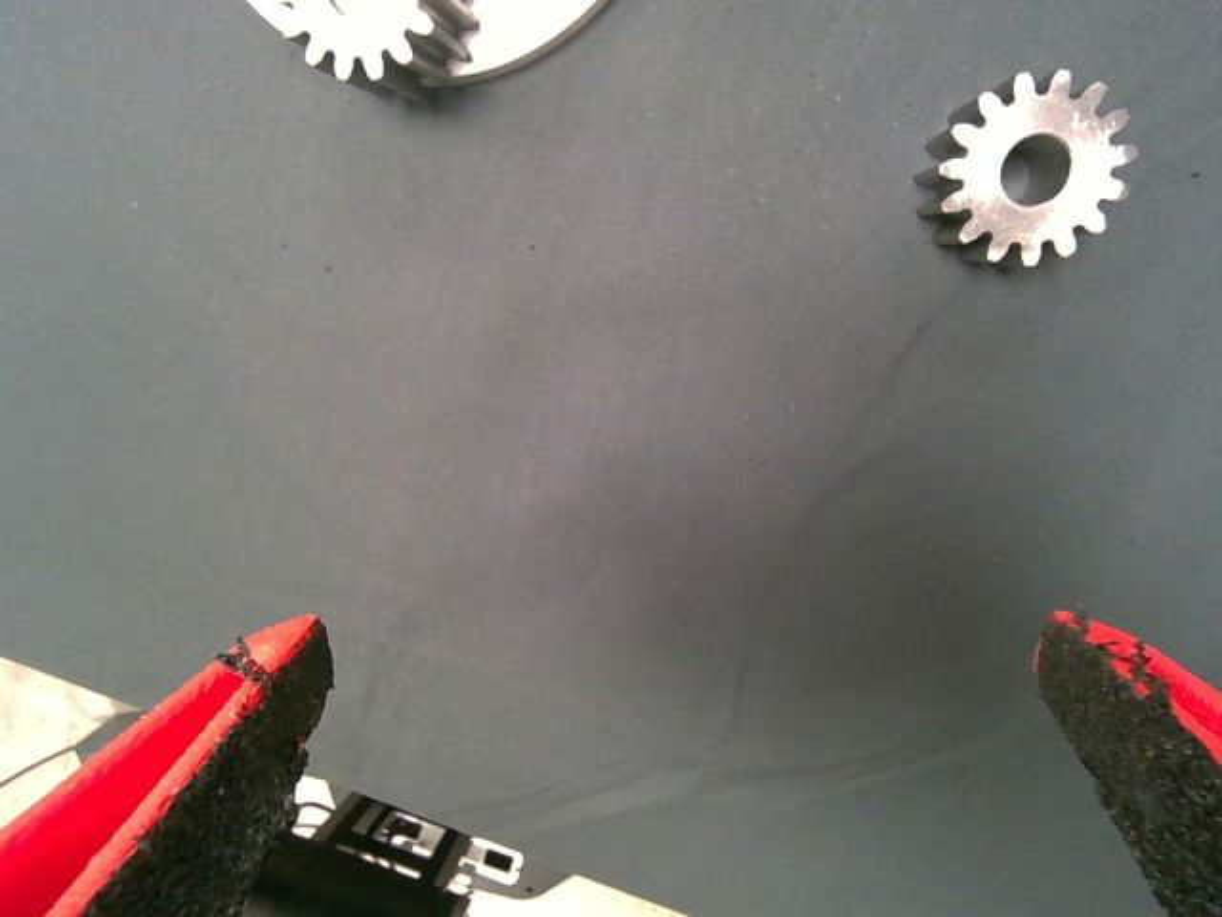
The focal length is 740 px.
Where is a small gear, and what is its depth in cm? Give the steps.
Location: (1045, 132)
Opposite edges: (978, 99), (1076, 238)
Apparent size = sqrt((1076 - 978)^2 + (238 - 99)^2) = 170 px
True size: about 4.1 cm
Distance from the camera = focal length * true size / apparent size = 740 * 4.1 / 170 = 17.8 cm
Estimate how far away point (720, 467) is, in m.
0.225
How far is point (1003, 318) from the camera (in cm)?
20.3
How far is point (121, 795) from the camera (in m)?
0.066
